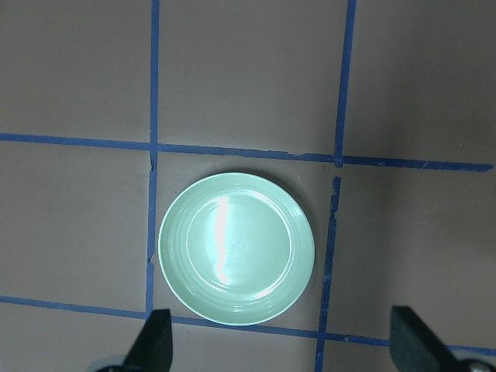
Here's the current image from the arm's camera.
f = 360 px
will need to grip the green plate, how wide is it
Measure in cm.
I'd say 20.6 centimeters.
